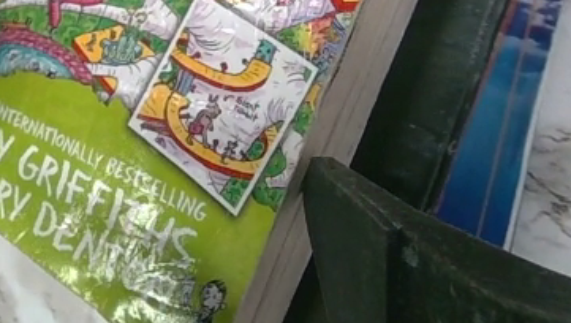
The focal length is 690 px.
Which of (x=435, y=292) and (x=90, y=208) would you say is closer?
(x=435, y=292)

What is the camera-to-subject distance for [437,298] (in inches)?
3.51

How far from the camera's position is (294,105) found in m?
0.146

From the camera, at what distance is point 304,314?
0.186 metres

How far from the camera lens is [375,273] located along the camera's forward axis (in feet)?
0.361

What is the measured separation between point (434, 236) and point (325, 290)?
0.039 m

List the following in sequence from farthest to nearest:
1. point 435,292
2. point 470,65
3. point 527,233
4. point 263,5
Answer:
point 527,233 → point 470,65 → point 263,5 → point 435,292

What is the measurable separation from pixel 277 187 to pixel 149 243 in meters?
0.035

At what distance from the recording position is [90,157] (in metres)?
0.168

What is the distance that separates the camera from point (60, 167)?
172mm

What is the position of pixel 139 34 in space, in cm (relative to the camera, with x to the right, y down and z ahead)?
(-3.5, -3.1, 16.2)

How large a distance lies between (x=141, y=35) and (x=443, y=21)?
0.073m

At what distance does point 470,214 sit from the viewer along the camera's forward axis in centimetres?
24.1

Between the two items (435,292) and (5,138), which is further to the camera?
(5,138)

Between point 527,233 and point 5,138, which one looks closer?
point 5,138

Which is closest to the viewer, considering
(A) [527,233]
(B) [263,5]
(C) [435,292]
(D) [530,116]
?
(C) [435,292]

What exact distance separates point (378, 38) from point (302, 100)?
0.077 feet

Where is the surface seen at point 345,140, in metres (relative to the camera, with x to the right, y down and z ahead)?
(0.013, -0.005, 0.162)

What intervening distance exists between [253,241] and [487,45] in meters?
0.074

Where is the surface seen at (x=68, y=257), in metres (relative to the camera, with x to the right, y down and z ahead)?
(-0.055, 0.024, 0.170)

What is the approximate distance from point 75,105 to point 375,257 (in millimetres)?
95

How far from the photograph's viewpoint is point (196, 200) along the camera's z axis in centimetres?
15.6

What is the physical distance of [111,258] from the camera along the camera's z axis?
0.165m
